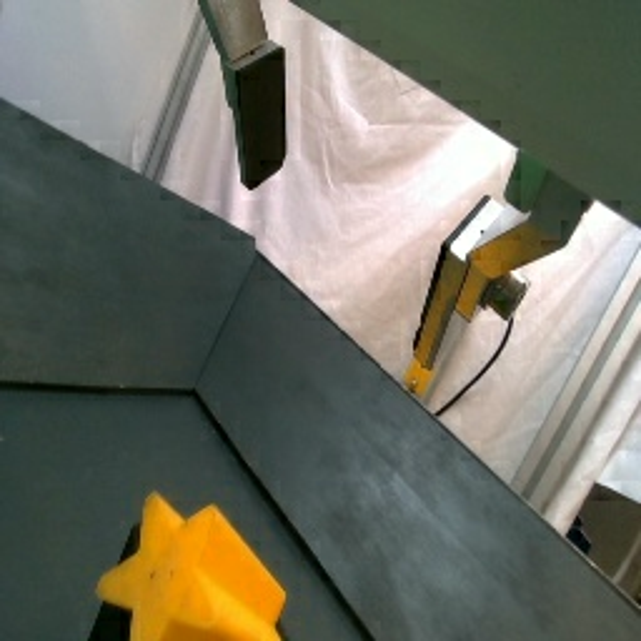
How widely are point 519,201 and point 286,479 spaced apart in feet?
1.33

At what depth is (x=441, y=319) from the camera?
120 millimetres

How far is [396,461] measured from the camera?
465 millimetres

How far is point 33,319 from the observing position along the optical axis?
372mm

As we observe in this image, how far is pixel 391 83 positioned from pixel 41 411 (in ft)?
2.23

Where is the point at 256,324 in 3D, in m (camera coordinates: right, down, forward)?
(-0.084, 0.001, 0.583)

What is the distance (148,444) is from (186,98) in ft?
2.56

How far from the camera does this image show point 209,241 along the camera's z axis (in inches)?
22.99

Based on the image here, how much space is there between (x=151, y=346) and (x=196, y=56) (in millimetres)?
701

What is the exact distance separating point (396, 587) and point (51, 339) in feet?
1.28

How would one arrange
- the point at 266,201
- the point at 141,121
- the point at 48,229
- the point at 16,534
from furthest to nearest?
the point at 141,121 → the point at 266,201 → the point at 48,229 → the point at 16,534

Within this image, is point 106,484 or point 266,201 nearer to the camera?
point 106,484

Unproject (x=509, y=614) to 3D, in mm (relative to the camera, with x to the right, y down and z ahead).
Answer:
(192, 213, 379)

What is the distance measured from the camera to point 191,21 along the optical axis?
0.97 meters

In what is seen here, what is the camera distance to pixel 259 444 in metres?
0.48

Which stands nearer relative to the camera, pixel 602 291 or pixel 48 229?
pixel 48 229

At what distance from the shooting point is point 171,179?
985mm

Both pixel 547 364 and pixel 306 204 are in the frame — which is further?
pixel 306 204

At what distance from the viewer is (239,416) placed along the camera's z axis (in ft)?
1.66

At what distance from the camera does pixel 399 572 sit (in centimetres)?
40.1

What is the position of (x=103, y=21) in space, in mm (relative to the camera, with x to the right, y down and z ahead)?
(-461, -500, 856)

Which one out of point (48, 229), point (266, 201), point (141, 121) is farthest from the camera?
point (141, 121)

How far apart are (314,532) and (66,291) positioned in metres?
0.32
